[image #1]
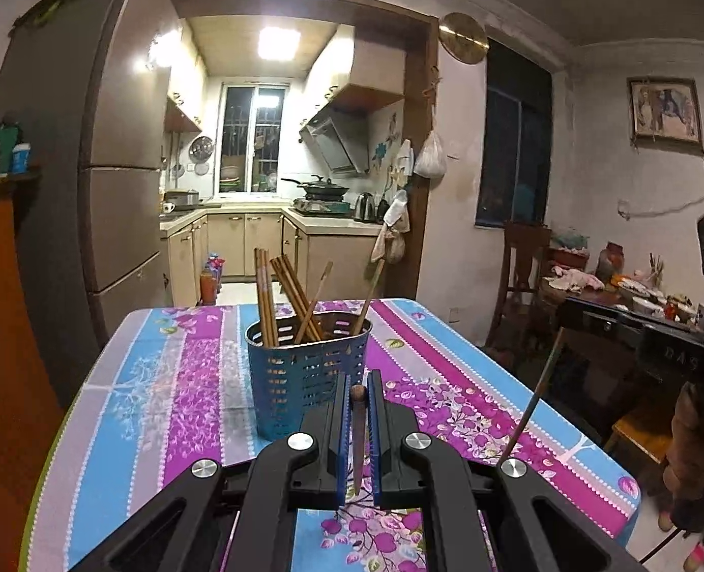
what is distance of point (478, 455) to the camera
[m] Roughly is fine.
0.3m
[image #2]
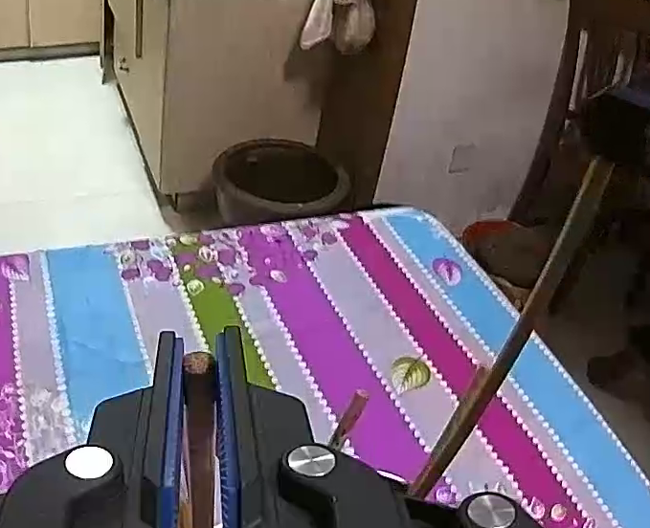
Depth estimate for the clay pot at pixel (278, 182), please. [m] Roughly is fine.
1.8m
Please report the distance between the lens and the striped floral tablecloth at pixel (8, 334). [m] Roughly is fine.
0.5m
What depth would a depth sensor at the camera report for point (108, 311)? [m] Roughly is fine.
0.5m
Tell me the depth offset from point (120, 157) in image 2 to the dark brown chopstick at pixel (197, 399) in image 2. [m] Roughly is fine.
-2.0m
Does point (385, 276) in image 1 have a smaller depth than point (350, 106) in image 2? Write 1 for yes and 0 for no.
0
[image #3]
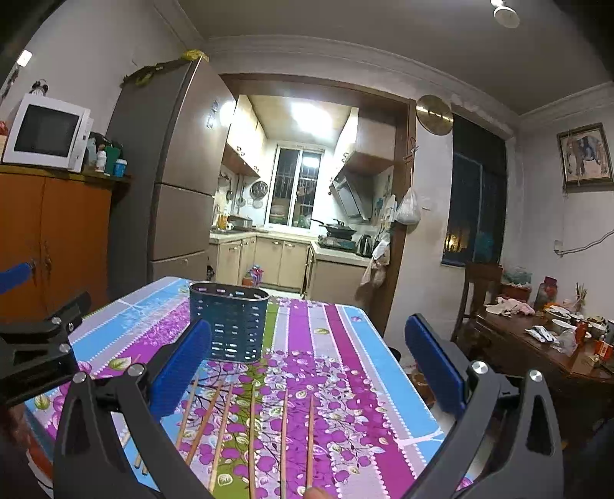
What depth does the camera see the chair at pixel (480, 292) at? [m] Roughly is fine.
1.6m
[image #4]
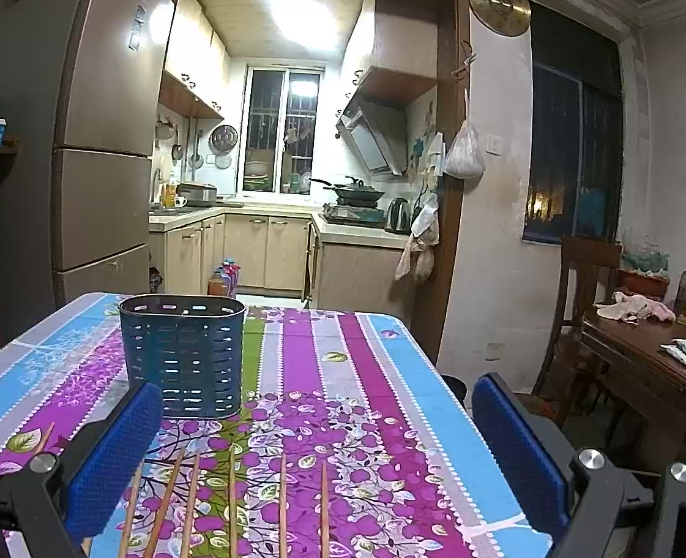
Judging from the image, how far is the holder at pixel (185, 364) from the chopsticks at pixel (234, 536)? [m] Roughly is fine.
0.2m
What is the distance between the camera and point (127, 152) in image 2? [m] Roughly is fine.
2.2m
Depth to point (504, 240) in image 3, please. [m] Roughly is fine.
1.7m
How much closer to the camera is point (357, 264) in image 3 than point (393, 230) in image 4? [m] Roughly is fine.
0.3m
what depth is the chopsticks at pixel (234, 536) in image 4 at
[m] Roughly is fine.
0.3m
